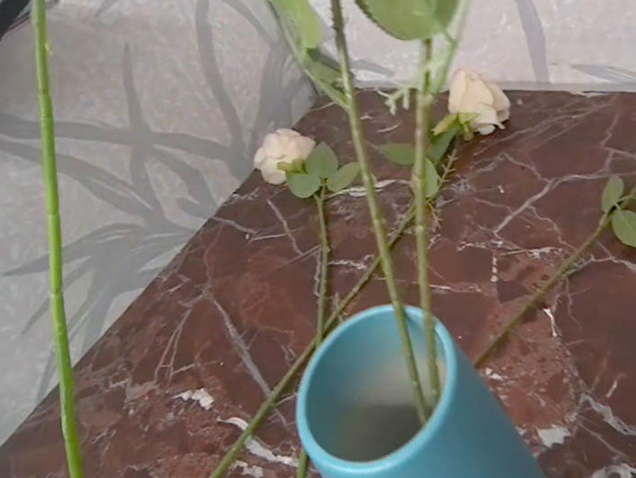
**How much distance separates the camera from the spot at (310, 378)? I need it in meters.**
It's roughly 0.267 m from the lens.

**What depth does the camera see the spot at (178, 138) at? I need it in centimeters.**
Looks like 88.0 cm.

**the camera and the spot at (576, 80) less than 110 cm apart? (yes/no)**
yes

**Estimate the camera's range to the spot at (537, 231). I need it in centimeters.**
Depth: 55.4 cm.

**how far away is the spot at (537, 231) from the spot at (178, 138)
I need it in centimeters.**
About 53.2 cm.

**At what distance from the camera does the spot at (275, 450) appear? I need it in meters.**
About 0.538 m.

